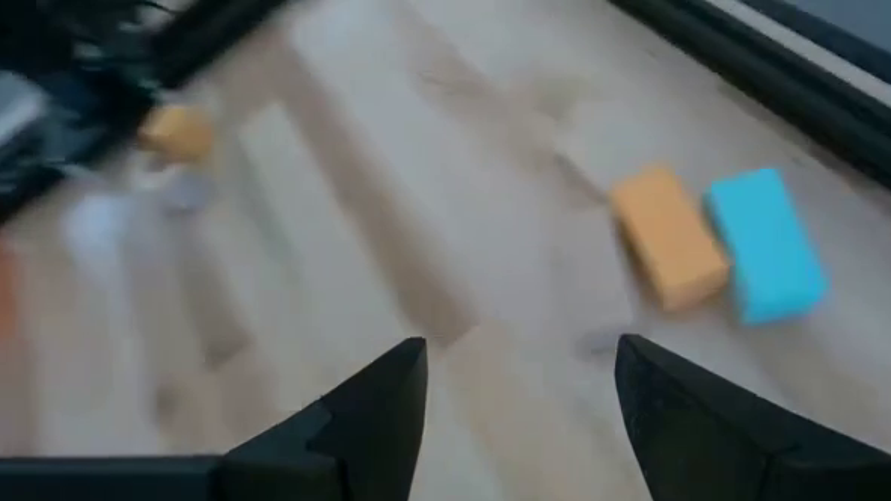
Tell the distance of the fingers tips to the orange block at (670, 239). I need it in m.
Estimated at 0.136 m.
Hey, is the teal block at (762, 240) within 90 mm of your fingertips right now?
no
